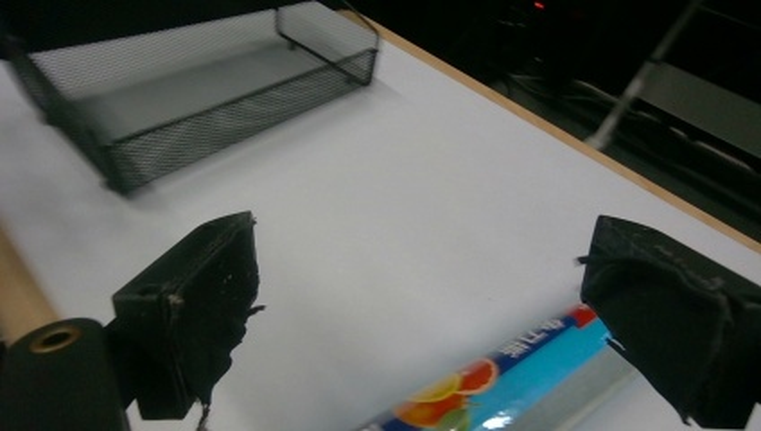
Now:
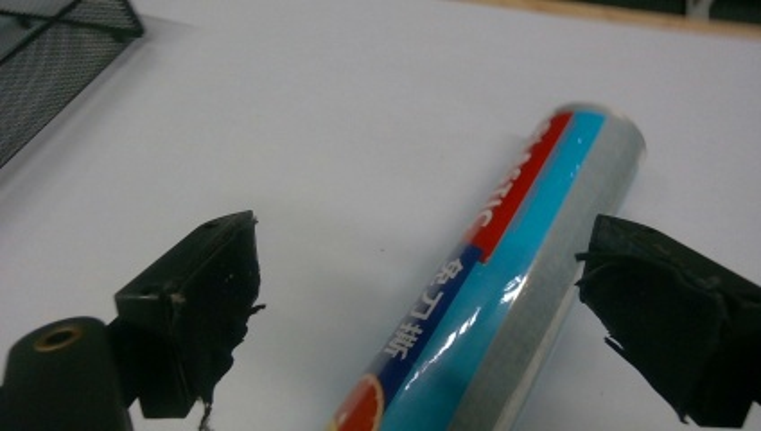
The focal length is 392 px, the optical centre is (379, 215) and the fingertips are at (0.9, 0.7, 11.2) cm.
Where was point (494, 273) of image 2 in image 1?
[584, 336]
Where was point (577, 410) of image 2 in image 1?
out of view
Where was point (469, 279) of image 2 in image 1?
[565, 332]
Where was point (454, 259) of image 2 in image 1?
[556, 319]
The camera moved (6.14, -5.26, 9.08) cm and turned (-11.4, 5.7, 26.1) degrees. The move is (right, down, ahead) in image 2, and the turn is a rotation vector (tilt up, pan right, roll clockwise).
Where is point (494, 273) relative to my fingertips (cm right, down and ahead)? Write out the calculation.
Match in image 1: (584, 336)
Lens distortion: small
Without the rotation = (584, 336) rotated by (11.4, -5.7, -26.1) degrees = (548, 167)
Disparity in y = 167 − 273 = -106 px
Pixels from centre = 167 − 215 = -48 px
Depth = (focal length × move down − pixels from centre × move ahead) ÷ disparity = (392 × (-5.26) − (-48) × 9.08) ÷ (-106) = (-2061.92 − (-435.84)) ÷ (-106) = -1626.08 ÷ (-106) = 15.3 cm
Right of the camera = (x − centre x) × depth ÷ focal length = (494 − 379) × 15.3 ÷ 392 = 4.5 cm
Down from the camera = (y − centre y) × depth ÷ focal length = (273 − 215) × 15.3 ÷ 392 = 2.3 cm
Offset = (right, down, depth) − fingertips = (4.5, 2.3, 15.3) − (0.9, 0.7, 11.2) = (3.6, 1.6, 4.1) cm
If I closed now, would that point be between the fingertips? no
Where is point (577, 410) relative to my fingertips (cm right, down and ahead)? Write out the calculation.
Match in image 1: out of view, so can't triangulate
Depth by eye ≈ 18.1 cm
Right of the camera = (x − centre x) × depth ÷ focal length = (577 − 379) × 18.1 ÷ 392 = 9.1 cm
Down from the camera = (y − centre y) × depth ÷ focal length = (410 − 215) × 18.1 ÷ 392 = 9.0 cm
Offset = (right, down, depth) − fingertips = (9.1, 9.0, 18.1) − (0.9, 0.7, 11.2) = (8.2, 8.3, 6.9) cm
If I closed now, would that point be between the fingertips? no
